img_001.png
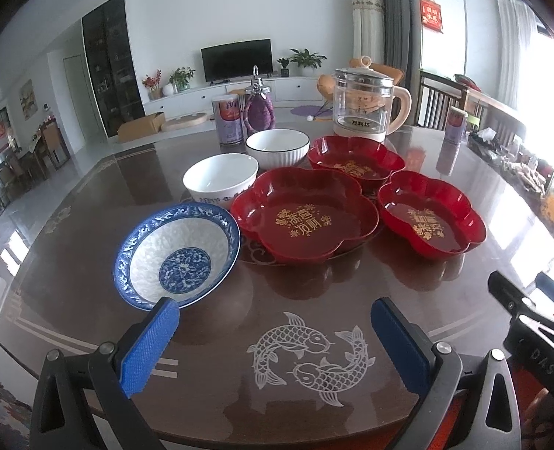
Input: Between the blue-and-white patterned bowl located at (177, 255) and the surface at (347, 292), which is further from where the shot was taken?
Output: blue-and-white patterned bowl located at (177, 255)
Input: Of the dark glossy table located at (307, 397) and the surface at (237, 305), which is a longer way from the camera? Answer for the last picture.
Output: surface at (237, 305)
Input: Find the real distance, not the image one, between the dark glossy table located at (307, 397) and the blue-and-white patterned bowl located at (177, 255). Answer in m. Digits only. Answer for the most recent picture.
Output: 0.222
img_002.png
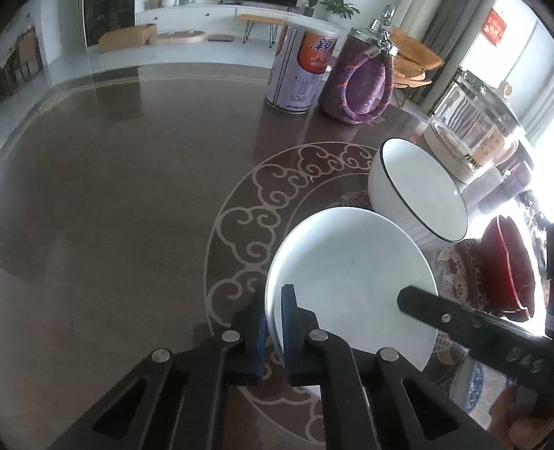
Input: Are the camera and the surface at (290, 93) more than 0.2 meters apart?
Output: Yes.
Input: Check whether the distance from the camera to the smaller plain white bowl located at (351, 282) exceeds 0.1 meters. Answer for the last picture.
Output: Yes.
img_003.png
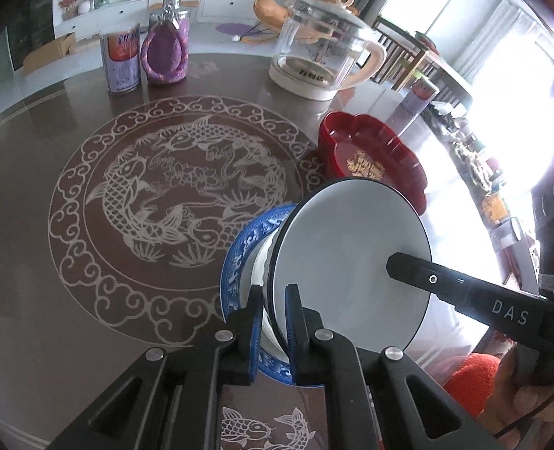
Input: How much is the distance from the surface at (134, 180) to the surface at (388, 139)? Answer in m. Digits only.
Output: 0.360
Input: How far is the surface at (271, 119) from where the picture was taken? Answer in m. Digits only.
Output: 0.314
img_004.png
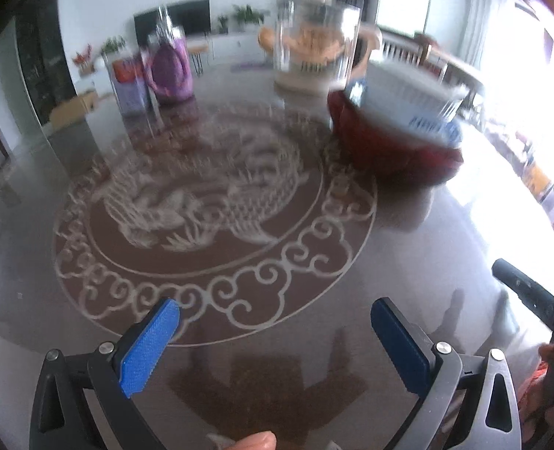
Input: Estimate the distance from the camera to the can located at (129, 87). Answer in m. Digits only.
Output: 0.264
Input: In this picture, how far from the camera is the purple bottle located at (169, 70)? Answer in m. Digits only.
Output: 0.272
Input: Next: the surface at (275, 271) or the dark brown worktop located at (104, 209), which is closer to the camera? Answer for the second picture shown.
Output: surface at (275, 271)
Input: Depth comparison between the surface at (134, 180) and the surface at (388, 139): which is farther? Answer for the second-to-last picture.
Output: surface at (388, 139)
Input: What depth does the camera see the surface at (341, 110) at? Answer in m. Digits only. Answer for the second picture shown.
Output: 0.252
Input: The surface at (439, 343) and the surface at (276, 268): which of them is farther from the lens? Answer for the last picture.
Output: surface at (276, 268)
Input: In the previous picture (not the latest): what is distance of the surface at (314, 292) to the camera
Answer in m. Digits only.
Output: 0.136
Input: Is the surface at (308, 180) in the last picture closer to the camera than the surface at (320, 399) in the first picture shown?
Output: No.
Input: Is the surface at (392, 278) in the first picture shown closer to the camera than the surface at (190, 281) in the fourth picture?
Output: No.
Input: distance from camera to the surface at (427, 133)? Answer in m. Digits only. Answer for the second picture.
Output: 0.338
